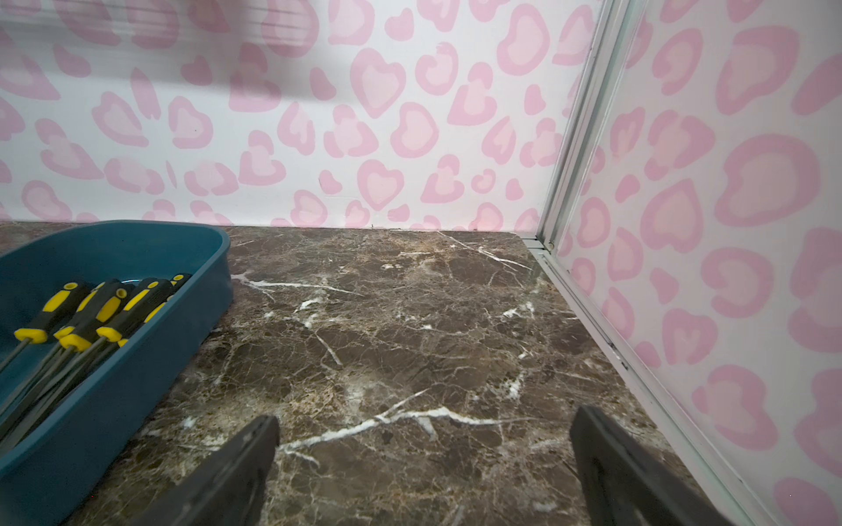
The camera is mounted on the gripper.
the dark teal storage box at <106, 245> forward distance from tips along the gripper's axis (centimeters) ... 22
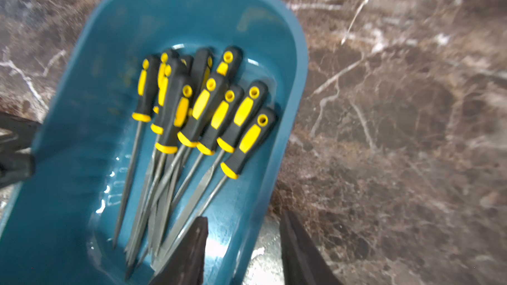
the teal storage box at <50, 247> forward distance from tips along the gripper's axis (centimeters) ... 3
